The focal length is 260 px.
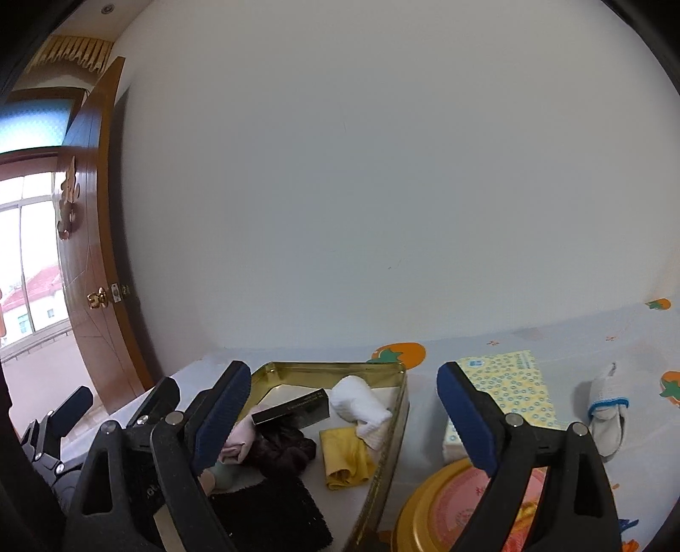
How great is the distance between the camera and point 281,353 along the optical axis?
511mm

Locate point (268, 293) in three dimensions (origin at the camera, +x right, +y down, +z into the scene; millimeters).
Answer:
(-150, 0, 516)

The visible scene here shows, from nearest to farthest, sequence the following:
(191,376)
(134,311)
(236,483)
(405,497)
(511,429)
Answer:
(511,429)
(405,497)
(236,483)
(191,376)
(134,311)

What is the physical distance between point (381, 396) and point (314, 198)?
1.100 feet

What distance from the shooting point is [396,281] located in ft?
1.406

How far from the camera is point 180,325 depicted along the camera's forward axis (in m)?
0.650

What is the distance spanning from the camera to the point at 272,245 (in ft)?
1.589

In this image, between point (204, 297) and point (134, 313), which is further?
point (134, 313)

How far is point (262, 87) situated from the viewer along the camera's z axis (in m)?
0.397

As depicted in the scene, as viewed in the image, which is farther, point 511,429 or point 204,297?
point 204,297

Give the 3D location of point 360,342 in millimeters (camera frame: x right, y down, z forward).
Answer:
(33, 91, 477)

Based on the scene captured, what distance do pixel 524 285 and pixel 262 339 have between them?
53.0cm

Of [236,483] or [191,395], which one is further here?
[191,395]

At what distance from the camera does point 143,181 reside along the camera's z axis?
574 mm

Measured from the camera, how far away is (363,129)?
372mm

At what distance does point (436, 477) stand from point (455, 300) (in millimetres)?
325

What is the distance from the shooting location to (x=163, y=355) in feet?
2.413

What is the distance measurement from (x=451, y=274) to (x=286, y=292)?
30.5 cm

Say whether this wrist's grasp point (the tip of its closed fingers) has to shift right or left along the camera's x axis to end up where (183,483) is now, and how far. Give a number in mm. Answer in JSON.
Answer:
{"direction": "left", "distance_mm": 40}

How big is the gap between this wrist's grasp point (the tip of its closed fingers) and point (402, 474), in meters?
0.141

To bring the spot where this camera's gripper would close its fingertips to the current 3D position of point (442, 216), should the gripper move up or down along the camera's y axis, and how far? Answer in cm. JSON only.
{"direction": "up", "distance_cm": 15.6}

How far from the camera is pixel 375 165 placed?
0.386 meters

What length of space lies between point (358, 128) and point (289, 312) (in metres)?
0.367

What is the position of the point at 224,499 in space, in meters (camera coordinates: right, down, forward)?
(-0.097, 0.170, 0.148)

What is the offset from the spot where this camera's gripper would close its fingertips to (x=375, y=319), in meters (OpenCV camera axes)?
(0.058, 0.011, 0.328)

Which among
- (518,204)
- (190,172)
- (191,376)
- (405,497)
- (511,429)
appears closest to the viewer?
(511,429)

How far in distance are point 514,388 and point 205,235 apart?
24.46 inches
